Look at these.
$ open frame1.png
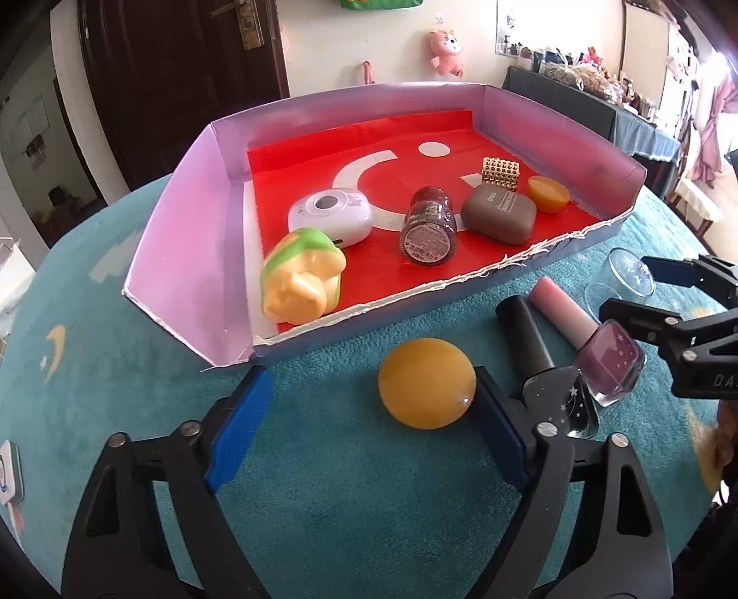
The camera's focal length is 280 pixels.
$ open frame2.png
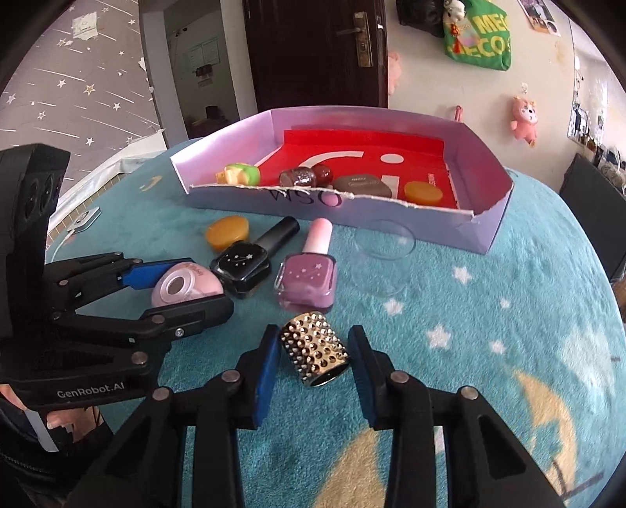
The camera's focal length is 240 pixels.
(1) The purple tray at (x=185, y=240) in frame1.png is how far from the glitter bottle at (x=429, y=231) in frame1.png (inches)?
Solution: Roughly 4.9 inches
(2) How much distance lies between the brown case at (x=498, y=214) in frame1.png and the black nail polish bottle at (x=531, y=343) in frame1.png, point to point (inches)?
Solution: Roughly 3.3 inches
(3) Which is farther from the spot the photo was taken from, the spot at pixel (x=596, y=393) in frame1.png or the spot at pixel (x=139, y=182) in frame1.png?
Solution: The spot at pixel (x=139, y=182) in frame1.png
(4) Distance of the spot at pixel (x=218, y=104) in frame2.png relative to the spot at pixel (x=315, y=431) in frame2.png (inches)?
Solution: Roughly 184.9 inches
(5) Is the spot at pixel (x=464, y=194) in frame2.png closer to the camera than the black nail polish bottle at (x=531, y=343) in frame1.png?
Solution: No
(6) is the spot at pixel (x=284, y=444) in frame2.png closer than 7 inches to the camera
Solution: Yes
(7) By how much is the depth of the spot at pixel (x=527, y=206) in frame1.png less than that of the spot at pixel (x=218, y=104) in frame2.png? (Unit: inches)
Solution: 121.9 inches
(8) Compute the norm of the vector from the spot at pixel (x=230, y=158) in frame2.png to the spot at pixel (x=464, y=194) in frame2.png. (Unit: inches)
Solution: Roughly 11.7 inches
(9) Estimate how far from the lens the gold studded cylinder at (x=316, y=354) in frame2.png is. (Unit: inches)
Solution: Roughly 3.8 inches
